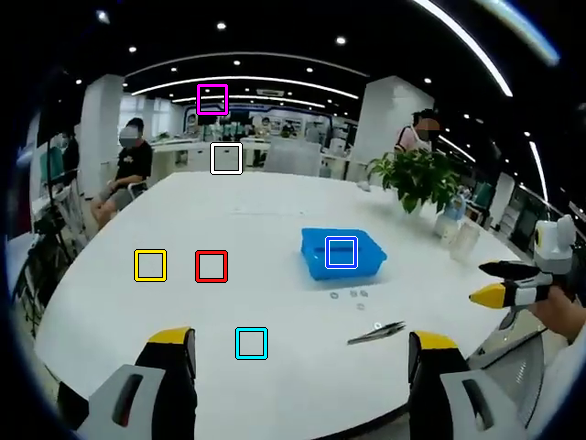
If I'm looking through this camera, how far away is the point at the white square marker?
roughly 2.359 m

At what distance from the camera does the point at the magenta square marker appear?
roughly 4.066 m

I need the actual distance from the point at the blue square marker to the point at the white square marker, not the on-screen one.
roughly 2.471 m

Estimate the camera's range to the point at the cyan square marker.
roughly 0.243 m

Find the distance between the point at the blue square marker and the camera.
roughly 0.480 m

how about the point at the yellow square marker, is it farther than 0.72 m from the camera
nope

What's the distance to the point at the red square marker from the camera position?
roughly 0.366 m

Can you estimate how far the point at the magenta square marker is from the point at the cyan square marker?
roughly 6.137 m

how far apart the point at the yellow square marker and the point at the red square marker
roughly 0.150 m

